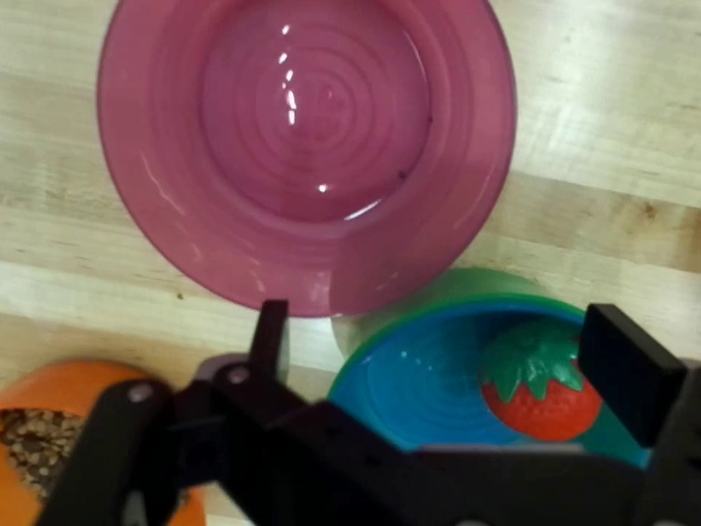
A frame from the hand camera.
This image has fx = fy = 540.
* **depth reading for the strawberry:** 18.4 centimetres
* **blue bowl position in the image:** (411,398)
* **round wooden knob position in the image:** round wooden knob not found
